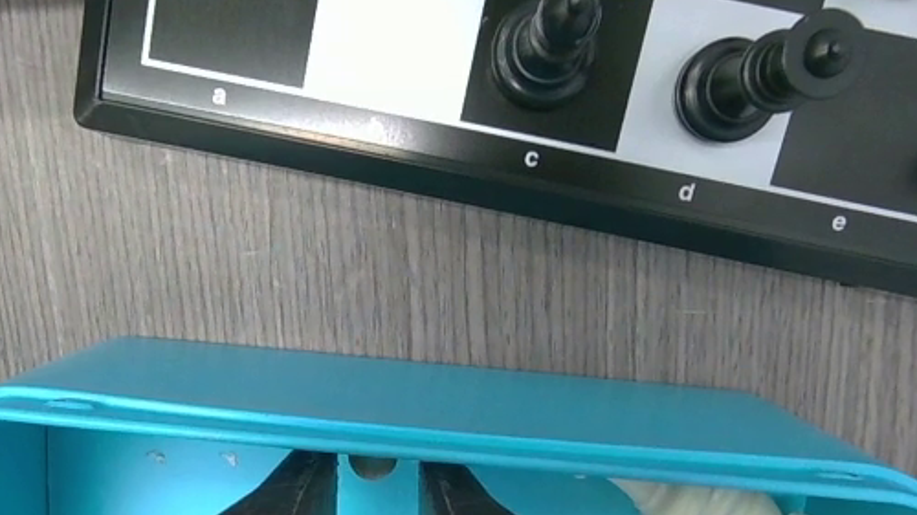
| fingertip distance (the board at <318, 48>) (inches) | 3.2 |
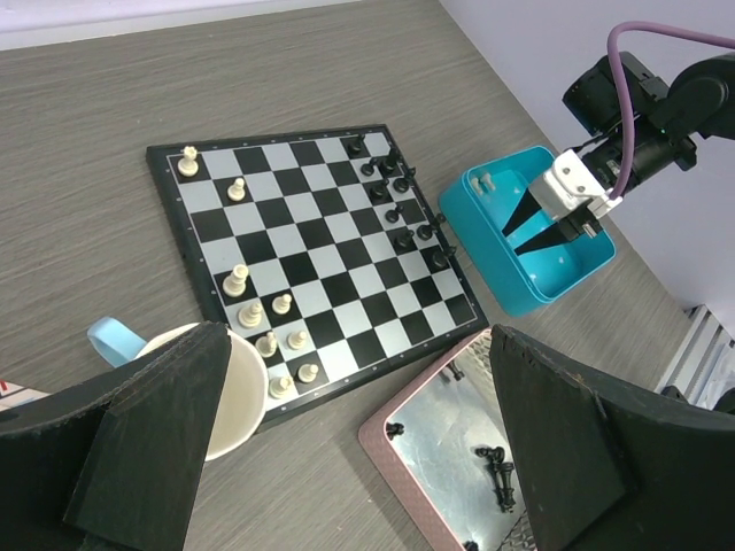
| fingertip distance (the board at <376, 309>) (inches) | 12.0 |
